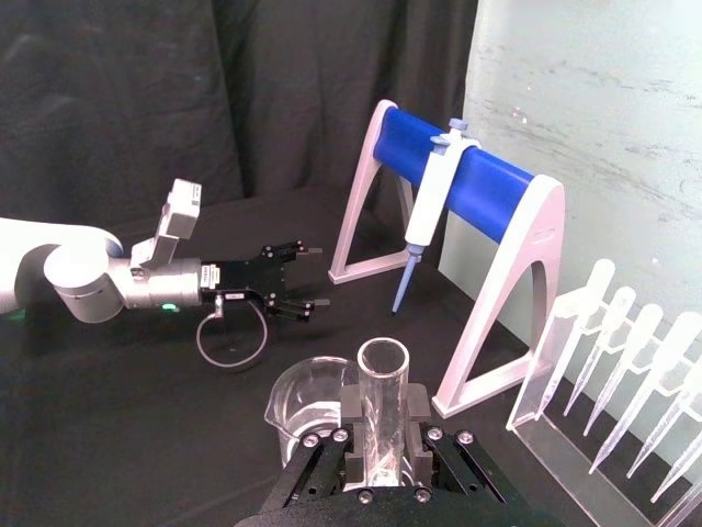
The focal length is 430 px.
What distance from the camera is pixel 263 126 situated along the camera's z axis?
861mm

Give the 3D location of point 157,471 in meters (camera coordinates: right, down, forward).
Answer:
(-0.194, 0.209, 0.431)

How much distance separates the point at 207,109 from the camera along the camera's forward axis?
0.779m

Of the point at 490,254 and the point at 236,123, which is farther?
the point at 490,254

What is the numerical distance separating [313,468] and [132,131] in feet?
2.563

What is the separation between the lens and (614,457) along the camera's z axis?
17.91 inches

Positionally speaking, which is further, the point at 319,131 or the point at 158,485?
the point at 319,131

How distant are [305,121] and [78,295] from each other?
1.900ft

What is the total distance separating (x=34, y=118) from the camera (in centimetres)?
68.7

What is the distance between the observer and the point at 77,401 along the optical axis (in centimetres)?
49.5

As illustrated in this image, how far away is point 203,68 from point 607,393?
75.2 cm

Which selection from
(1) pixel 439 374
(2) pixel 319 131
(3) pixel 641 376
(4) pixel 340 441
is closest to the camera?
(4) pixel 340 441

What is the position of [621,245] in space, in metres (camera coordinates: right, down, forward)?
(0.462, -0.032, 0.730)

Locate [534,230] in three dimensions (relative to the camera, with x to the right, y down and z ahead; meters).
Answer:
(0.163, -0.030, 0.381)

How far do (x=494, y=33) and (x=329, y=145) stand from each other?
0.390 metres

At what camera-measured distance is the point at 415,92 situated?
884 millimetres

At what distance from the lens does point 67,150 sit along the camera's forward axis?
731 mm

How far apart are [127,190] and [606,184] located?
0.853 meters

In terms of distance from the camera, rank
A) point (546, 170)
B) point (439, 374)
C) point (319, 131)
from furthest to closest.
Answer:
point (319, 131) > point (546, 170) > point (439, 374)

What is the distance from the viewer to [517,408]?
1.512ft

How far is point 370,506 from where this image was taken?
98 mm

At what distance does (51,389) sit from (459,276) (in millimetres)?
911

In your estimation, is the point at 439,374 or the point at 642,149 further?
the point at 642,149
